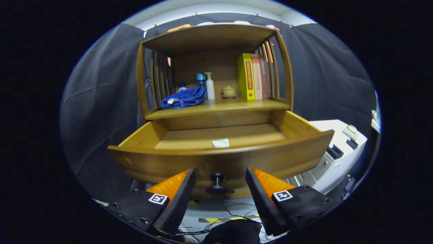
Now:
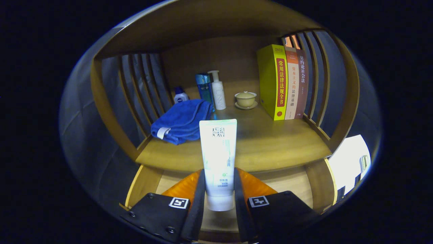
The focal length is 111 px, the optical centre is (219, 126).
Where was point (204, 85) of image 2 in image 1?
[201, 81]
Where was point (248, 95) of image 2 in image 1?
[230, 87]
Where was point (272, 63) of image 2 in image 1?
[243, 64]
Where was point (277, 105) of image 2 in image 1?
[248, 89]
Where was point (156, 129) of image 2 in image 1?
[167, 99]
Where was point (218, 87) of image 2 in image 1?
[210, 83]
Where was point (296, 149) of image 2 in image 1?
[260, 104]
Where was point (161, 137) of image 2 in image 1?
[170, 102]
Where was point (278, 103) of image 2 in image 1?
[248, 87]
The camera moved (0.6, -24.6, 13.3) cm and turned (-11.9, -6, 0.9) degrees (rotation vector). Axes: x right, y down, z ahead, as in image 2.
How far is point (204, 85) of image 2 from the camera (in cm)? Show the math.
In image 1: (201, 81)
Lens distortion: too large to triangulate
Depth by eye ~ 40.3 cm
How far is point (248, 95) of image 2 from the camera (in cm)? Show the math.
In image 1: (230, 87)
Lens distortion: too large to triangulate
Depth by eye ~ 41.1 cm
